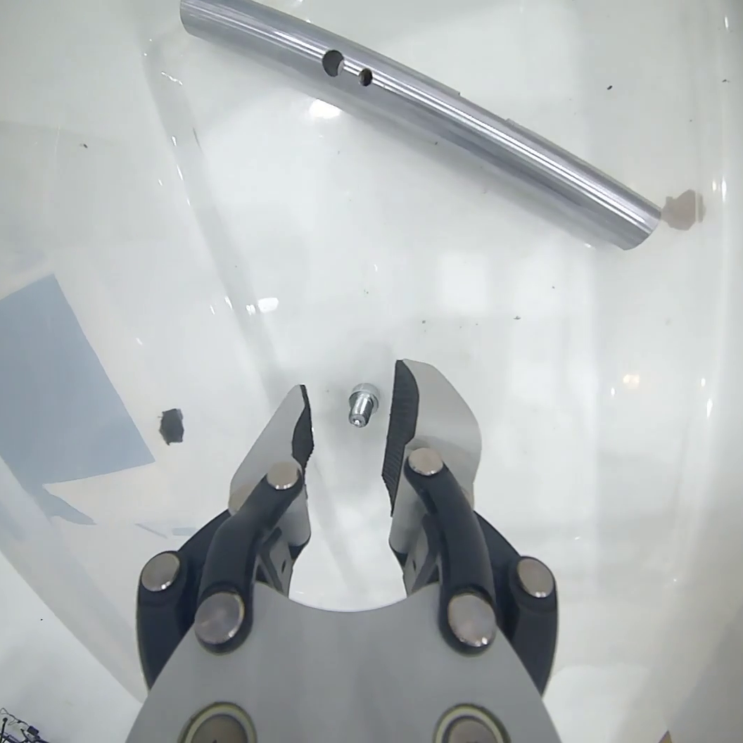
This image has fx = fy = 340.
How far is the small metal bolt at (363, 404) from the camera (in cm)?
14.2
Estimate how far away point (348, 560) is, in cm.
19.1
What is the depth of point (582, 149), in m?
0.101
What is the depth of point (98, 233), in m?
0.139
